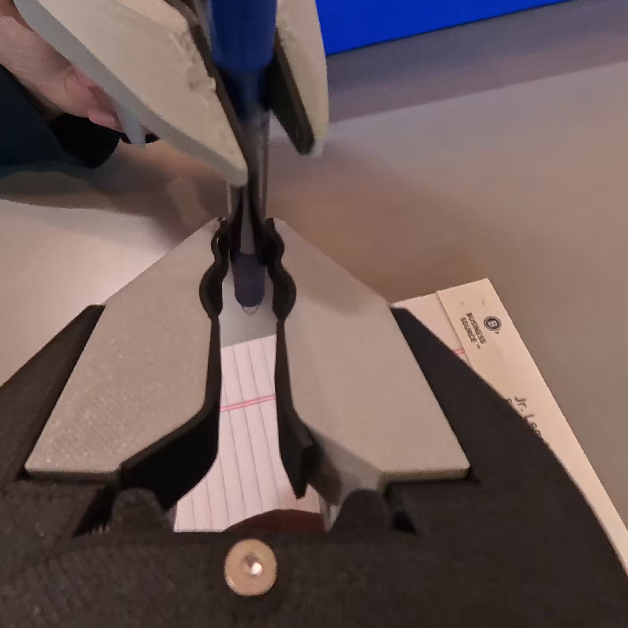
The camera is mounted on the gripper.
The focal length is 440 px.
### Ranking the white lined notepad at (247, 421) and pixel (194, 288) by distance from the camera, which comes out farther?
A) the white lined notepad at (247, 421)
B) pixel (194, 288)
A

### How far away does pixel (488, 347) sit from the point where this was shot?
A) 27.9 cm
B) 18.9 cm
B

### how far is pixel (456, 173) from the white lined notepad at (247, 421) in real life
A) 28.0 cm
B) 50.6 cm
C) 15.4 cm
C

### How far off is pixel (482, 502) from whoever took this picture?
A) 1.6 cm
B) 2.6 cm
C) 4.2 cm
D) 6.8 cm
D

